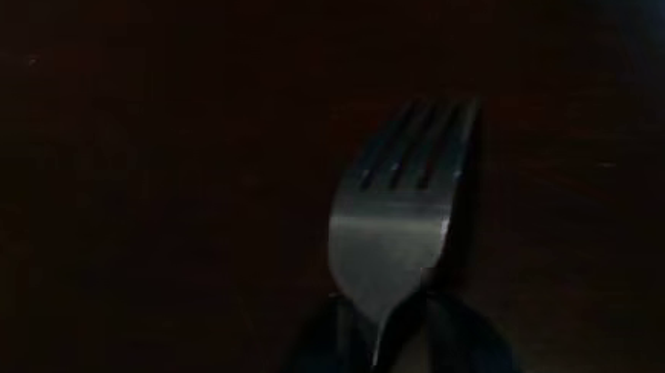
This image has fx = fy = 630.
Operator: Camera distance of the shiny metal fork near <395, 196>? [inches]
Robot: roughly 4.3 in
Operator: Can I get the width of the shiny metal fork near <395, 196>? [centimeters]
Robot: roughly 2.1 cm
